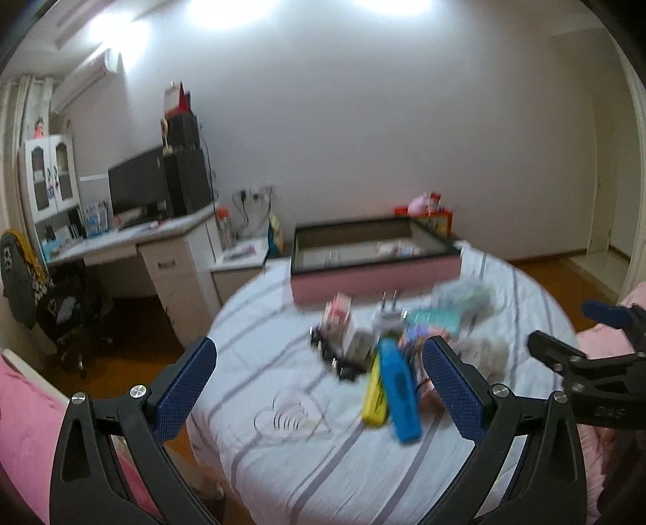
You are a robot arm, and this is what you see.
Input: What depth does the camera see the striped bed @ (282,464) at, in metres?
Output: about 0.151 m
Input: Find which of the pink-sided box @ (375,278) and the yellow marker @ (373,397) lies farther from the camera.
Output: the pink-sided box
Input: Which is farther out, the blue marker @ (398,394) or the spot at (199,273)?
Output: the spot at (199,273)
